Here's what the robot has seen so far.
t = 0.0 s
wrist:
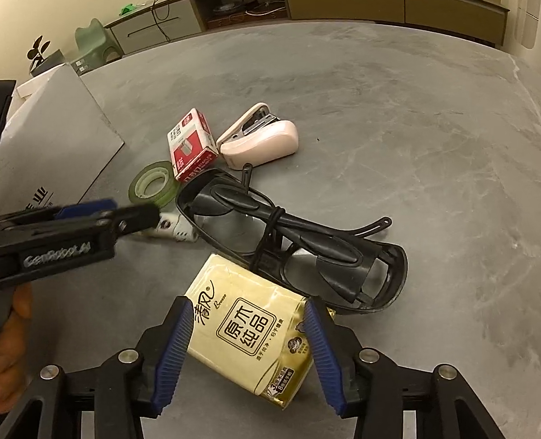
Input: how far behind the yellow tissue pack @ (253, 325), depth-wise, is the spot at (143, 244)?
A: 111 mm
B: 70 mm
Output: B
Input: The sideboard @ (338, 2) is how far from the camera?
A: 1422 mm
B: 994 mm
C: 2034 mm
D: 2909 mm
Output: B
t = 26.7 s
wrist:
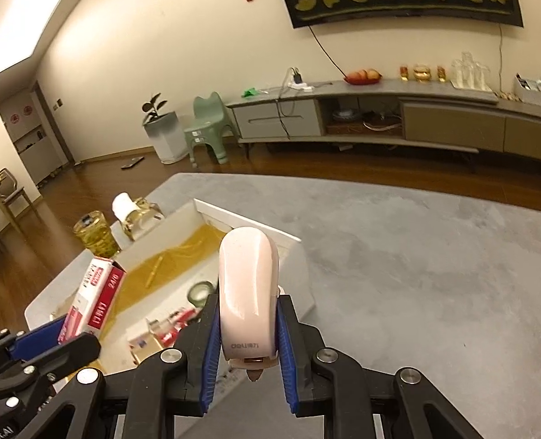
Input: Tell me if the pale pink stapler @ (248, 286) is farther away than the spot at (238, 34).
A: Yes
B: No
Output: B
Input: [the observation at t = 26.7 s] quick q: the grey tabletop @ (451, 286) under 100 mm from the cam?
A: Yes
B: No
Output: B
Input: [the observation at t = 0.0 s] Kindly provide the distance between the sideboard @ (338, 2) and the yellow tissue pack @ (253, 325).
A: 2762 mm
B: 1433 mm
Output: B
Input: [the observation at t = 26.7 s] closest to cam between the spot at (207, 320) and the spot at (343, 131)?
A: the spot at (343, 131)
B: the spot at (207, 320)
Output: B
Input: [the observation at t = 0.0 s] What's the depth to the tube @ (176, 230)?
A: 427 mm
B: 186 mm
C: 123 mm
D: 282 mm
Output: B
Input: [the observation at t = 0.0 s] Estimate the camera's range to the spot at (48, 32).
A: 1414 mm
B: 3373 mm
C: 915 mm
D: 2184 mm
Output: A
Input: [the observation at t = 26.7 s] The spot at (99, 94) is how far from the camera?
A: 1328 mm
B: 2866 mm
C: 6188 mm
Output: B
